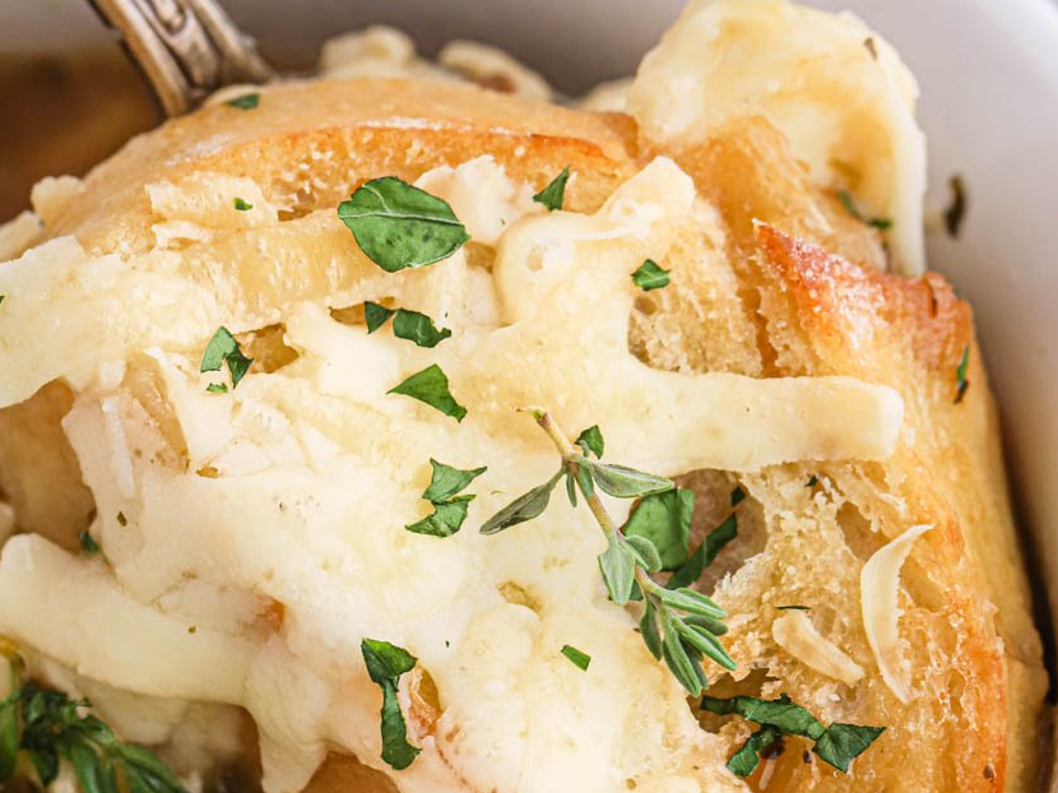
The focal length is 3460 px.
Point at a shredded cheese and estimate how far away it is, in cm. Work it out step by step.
Location: (886, 608)
Endpoints: (889, 542), (898, 700)
Size in pixels = √((898 - 889)² + (700 - 542)²) = 158 px
True size ≈ 1.0 cm
Distance from the camera = focal length × true size / size in pixels = 3460 × 1.0 / 158 = 21.9 cm
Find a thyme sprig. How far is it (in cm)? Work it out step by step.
Location: (630, 555)
Endpoints: (536, 411), (722, 668)
Size in pixels = √((722 - 536)² + (668 - 411)²) = 317 px
True size ≈ 2.0 cm
Distance from the camera = focal length × true size / size in pixels = 3460 × 2.0 / 317 = 21.8 cm
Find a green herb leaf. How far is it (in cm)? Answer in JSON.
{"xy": [70, 738], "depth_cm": 23.3}
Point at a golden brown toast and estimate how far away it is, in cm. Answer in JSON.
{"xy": [770, 574], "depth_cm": 23.0}
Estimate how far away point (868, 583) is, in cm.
22.7
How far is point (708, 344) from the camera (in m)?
0.234
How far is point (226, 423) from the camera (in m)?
0.221
